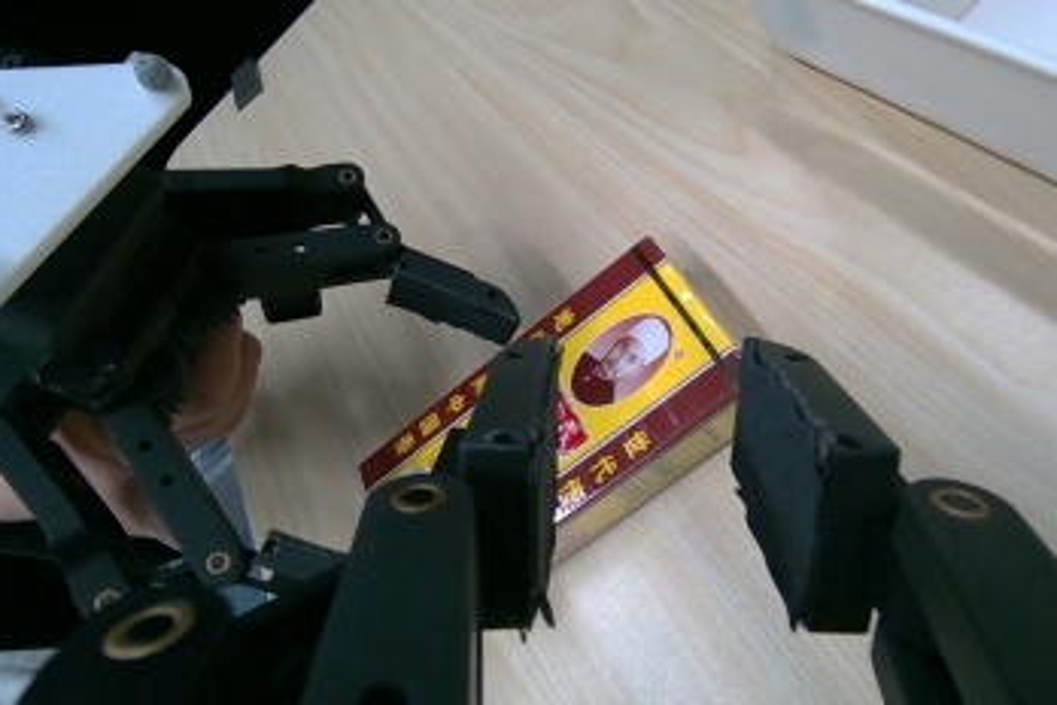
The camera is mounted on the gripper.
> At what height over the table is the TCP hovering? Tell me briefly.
The tips are 3.2 in up.
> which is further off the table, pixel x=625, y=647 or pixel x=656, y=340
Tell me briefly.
Pixel x=656, y=340 is higher.
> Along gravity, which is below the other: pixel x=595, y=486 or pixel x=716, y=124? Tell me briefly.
It's pixel x=716, y=124.
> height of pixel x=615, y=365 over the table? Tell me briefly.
It's 0.9 in up.
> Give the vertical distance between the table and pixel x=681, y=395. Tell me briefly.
Its height is 0.9 in.
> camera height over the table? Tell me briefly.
The camera is at 7.0 in.
